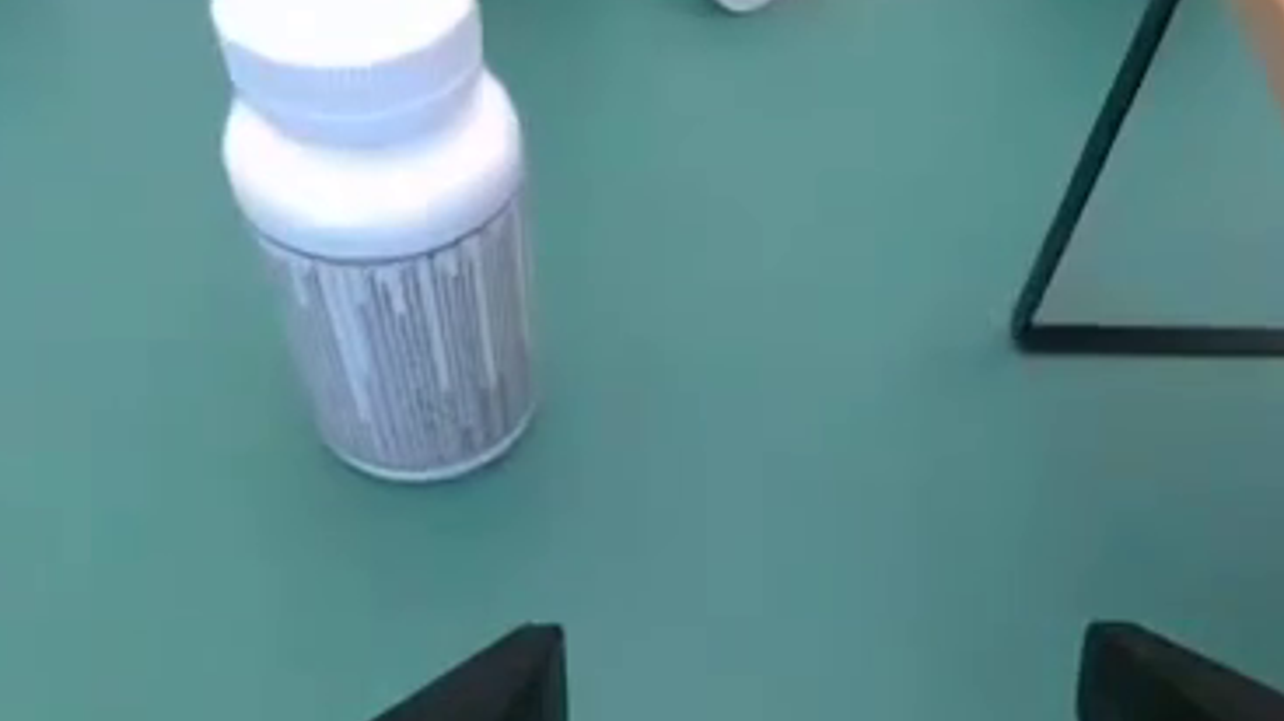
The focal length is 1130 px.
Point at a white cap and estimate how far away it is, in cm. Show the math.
Location: (344, 12)
Edges: (215, 24), (477, 24)
Size in pixels = 477 - 215 = 262 px
True size ≈ 4.9 cm
Distance = focal length * true size / size in pixels = 1130 * 4.9 / 262 = 21.1 cm
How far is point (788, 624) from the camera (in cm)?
29.6
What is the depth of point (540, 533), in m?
0.305
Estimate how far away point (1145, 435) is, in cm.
34.0
